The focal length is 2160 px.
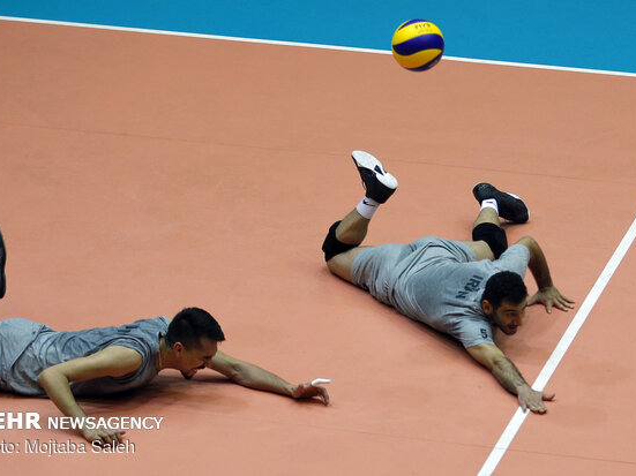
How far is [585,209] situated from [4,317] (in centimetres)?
553

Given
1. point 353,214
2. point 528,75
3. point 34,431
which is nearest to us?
point 34,431

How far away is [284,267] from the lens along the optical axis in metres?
16.0

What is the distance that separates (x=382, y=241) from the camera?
16706 millimetres

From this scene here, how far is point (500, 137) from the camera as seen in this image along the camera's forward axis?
20.1 metres

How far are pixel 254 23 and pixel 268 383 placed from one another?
528 inches

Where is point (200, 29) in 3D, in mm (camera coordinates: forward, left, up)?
(25429, 1384, 2456)

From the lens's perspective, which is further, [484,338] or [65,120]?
[65,120]

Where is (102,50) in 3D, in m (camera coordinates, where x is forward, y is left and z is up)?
(23.69, 2.36, 2.06)

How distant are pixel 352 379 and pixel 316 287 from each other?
2.27 m

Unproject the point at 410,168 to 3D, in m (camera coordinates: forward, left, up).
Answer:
(19.01, -0.81, 0.61)

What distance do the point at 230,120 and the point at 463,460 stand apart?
30.3 ft

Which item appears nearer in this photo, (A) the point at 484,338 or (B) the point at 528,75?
(A) the point at 484,338

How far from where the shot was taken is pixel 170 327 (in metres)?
12.2

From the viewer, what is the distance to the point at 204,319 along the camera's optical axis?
11864 mm

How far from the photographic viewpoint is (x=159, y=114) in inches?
818

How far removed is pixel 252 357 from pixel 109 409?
1534 mm

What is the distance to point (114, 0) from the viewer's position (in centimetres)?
2716

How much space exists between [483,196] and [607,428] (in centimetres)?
493

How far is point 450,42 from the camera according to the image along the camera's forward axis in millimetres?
24994

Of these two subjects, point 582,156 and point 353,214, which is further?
point 582,156

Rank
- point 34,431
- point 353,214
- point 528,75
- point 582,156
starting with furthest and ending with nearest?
point 528,75 > point 582,156 > point 353,214 > point 34,431

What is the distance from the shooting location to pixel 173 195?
17899mm
